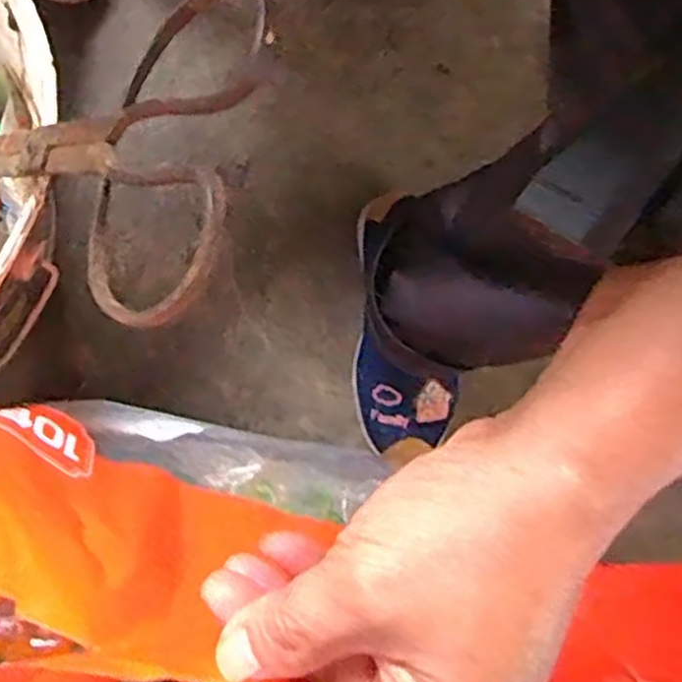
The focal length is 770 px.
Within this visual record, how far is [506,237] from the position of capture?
0.50 meters

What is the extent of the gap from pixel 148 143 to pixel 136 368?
20.9 cm

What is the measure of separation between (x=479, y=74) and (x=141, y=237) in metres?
0.39

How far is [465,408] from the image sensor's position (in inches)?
28.90

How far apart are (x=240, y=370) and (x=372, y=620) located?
1.614 feet

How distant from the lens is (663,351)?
24.0 centimetres

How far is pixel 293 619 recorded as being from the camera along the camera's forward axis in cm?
24.2

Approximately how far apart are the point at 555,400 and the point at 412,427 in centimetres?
46.6

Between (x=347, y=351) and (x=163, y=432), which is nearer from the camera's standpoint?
(x=163, y=432)

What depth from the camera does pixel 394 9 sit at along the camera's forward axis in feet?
2.58

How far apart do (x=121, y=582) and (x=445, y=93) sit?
62.0cm

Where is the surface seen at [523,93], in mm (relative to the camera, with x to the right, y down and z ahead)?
(183, -258, 808)

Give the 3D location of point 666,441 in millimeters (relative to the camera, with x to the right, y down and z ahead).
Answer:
(87, 24, 242)

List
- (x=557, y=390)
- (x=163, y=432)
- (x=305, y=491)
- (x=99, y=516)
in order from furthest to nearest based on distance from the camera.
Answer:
(x=305, y=491)
(x=163, y=432)
(x=99, y=516)
(x=557, y=390)

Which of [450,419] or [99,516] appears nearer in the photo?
[99,516]

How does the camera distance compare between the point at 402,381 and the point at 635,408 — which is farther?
the point at 402,381

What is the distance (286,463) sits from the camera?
513 millimetres

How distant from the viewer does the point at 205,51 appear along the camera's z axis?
71.0 centimetres

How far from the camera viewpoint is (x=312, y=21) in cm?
75.6

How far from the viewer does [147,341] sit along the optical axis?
0.69 meters

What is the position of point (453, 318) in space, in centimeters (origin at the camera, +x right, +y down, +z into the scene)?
(7.4, -2.0, 56.8)

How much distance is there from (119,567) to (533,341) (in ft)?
0.99

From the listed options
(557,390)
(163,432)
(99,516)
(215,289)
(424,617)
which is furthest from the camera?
(215,289)
